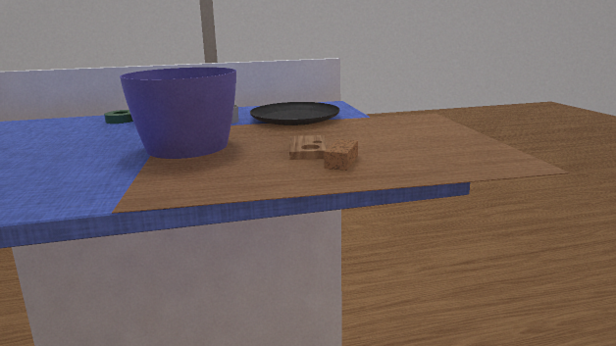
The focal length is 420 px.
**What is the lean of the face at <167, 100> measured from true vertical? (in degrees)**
8

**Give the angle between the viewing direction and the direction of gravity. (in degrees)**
70

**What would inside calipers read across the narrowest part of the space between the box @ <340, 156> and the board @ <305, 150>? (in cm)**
0.8

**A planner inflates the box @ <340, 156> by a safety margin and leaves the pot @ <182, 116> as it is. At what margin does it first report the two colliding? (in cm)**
18.9

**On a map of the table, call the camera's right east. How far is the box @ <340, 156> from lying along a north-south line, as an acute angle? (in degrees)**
20

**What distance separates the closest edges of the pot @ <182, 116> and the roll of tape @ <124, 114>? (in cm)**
21.4

